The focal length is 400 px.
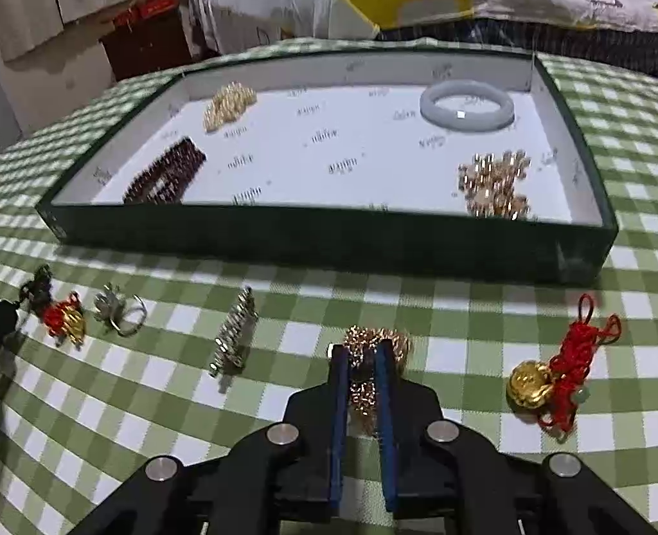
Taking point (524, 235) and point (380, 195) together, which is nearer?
point (524, 235)

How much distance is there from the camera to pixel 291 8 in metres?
0.578

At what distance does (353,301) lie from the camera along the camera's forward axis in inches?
6.45

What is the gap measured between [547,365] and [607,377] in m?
0.027

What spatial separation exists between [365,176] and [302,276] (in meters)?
0.077

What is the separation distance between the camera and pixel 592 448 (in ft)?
0.335

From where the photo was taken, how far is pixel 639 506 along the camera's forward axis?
0.268 ft

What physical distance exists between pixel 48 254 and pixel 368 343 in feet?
0.794

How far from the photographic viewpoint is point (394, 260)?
0.538ft

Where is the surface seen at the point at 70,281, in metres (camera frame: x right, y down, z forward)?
(-0.162, 0.010, 0.208)

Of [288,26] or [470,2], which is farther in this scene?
[288,26]

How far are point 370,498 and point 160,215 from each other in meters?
0.154

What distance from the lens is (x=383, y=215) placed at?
145mm

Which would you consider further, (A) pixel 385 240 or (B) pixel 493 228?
(A) pixel 385 240

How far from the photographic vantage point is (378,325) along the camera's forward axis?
15.4cm

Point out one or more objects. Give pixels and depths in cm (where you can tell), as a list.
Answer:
- white bangle (467, 107)
- gold chain (360, 341)
- green tray (334, 240): 16.3 cm

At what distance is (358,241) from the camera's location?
0.527ft

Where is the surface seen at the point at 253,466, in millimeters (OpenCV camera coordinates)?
(-15, 38, 69)
